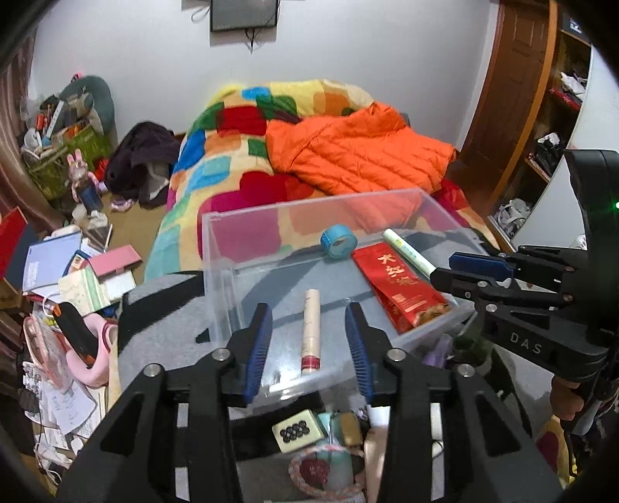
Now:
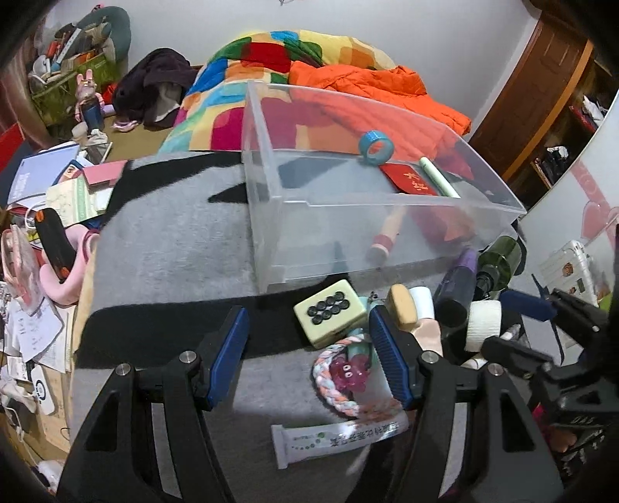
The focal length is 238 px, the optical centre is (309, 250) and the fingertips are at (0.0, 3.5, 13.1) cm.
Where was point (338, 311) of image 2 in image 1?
[301, 434]
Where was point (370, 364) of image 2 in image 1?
[329, 466]
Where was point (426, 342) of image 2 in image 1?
[382, 444]
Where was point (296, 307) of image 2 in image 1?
[272, 428]
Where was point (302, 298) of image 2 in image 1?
[276, 421]
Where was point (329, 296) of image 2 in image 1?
[295, 423]
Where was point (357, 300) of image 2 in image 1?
[315, 428]
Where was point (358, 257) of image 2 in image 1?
[326, 376]
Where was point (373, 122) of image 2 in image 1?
[337, 209]
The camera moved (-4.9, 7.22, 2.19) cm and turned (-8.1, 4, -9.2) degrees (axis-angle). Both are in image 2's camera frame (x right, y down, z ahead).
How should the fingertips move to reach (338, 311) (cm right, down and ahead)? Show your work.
In image 1: (301, 434)
Lens distortion: too large to triangulate
Depth by eye: about 12.1 cm
Right of the camera = (x - centre x) * depth / focal length = (338 - 309) * 12.1 / 238 = 1.5 cm
Down from the camera = (y - centre y) * depth / focal length = (311 - 250) * 12.1 / 238 = 3.1 cm
Offset = (right, down, depth) - fingertips = (1.5, 3.1, 12.1) - (0.0, 3.5, 13.1) = (1.5, -0.4, -1.0) cm
Is that point where the fingertips would close? yes
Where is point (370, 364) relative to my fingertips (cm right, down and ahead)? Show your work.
In image 1: (329, 466)
Lens distortion: too large to triangulate
Depth by eye: about 11.3 cm
Right of the camera: about 3.2 cm
Down from the camera: about 6.1 cm
Offset = (right, down, depth) - fingertips = (3.2, 6.1, 11.3) - (0.0, 3.5, 13.1) = (3.2, 2.6, -1.8) cm
Is that point where the fingertips would close? no
